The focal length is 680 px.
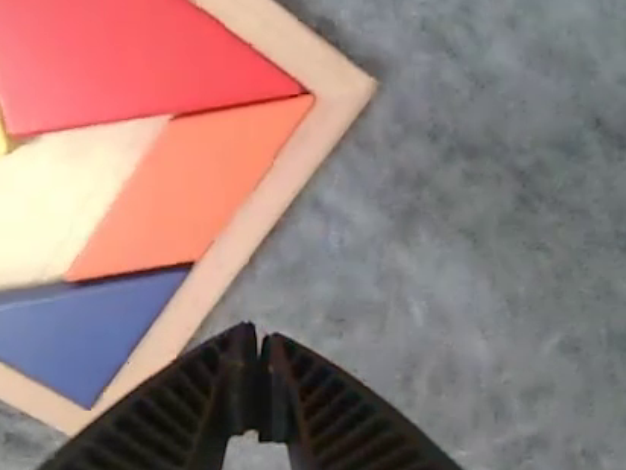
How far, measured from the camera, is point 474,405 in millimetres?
195

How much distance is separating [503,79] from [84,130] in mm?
101

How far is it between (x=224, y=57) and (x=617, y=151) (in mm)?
101

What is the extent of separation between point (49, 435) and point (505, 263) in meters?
0.13

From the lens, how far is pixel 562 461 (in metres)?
0.20

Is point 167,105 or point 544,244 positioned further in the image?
point 544,244

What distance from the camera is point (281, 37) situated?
152 millimetres

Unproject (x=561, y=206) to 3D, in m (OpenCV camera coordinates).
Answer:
(0.064, -0.007, 0.178)

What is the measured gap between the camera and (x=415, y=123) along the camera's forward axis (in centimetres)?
16.9

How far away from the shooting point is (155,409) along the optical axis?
0.333ft

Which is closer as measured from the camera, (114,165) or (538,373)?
(114,165)

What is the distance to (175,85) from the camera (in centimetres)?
15.5

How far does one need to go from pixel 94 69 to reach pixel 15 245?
0.164 feet

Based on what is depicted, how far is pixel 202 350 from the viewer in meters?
0.12

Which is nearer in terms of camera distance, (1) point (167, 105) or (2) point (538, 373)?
(1) point (167, 105)

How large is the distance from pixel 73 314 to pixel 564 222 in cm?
12.8

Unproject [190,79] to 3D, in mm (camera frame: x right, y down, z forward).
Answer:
(-28, -35, 155)

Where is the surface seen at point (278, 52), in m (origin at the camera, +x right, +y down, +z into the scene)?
(-0.008, -0.041, 0.153)

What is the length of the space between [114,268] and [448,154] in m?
0.09

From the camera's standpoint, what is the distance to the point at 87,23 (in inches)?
5.91

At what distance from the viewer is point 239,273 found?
0.586 feet
